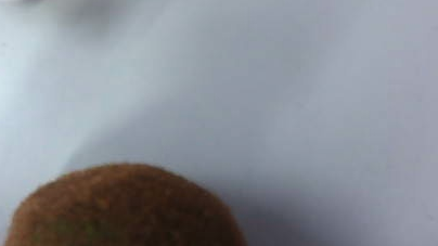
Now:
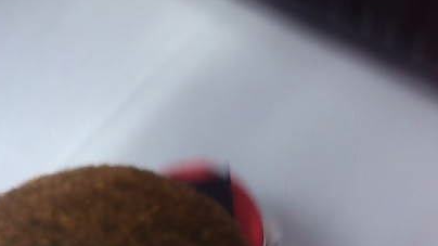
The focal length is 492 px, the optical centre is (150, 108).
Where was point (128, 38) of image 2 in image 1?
out of view
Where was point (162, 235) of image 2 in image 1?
on the gripper
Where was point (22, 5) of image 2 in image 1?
out of view
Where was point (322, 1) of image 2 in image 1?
out of view
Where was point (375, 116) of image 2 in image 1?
out of view
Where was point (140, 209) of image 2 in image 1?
on the gripper
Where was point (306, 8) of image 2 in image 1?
out of view
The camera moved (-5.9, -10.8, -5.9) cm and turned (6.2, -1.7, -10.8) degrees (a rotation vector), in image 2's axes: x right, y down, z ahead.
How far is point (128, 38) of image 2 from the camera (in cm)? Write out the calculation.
In image 1: out of view, so can't triangulate
Depth ≈ 27.5 cm
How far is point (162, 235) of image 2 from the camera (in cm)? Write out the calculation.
In image 1: it moves with the camera, so can't triangulate
Depth ≈ 7.1 cm
